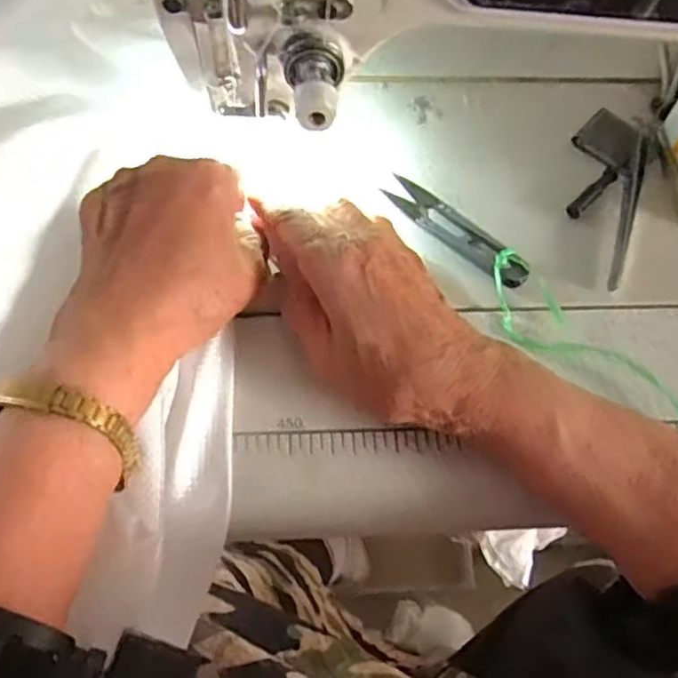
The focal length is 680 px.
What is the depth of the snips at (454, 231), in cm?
38.5
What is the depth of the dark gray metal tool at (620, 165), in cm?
40.5
